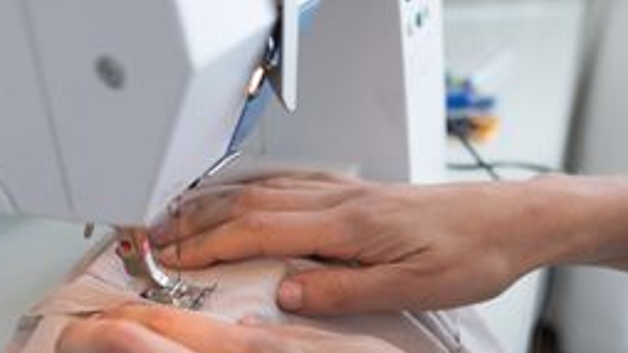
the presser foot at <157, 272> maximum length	3.6 centimetres
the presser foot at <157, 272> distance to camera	31.5 centimetres
